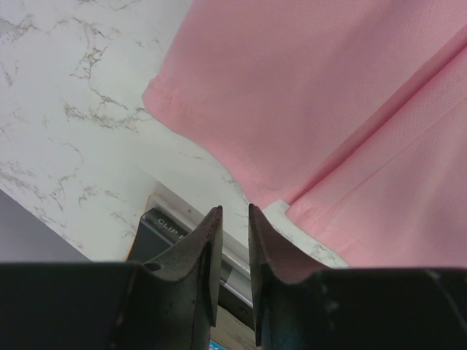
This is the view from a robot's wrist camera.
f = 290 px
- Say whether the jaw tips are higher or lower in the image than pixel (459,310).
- higher
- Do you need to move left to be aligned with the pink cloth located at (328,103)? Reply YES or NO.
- NO
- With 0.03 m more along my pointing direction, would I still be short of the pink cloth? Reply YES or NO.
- YES
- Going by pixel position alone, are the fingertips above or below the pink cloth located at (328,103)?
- below
